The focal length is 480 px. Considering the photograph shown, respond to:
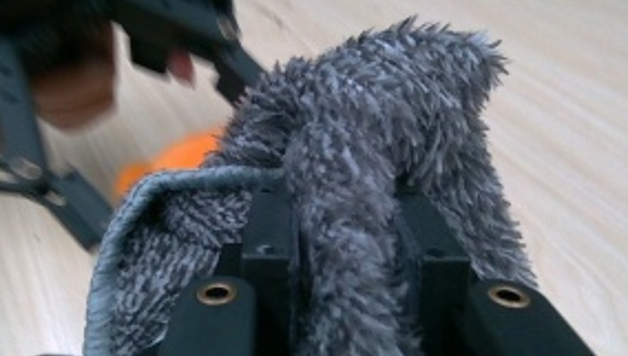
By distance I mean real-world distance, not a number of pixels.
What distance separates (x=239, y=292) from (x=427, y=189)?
1.98 inches

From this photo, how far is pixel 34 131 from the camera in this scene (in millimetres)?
141

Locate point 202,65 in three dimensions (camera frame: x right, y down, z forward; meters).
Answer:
(-0.088, -0.088, 0.372)

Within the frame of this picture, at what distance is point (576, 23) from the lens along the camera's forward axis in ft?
1.330

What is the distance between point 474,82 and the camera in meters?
0.096

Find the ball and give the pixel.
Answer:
(175,158)

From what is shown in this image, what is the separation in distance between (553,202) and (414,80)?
21.1 cm

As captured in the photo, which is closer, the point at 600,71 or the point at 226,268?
the point at 226,268

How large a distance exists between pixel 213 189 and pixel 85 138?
0.240 m

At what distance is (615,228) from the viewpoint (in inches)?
10.14

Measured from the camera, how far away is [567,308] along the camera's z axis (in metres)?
0.226

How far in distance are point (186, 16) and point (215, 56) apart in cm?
1.7

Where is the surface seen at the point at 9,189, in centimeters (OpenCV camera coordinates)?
(-9.1, 0.3, 13.8)

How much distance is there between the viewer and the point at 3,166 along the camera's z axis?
0.457ft

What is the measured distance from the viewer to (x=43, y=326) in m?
0.219

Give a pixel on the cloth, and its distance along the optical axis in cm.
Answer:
[372, 102], 9.2 cm

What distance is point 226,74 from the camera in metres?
0.175

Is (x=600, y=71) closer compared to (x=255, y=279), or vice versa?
(x=255, y=279)

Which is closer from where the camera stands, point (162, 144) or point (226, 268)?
point (226, 268)
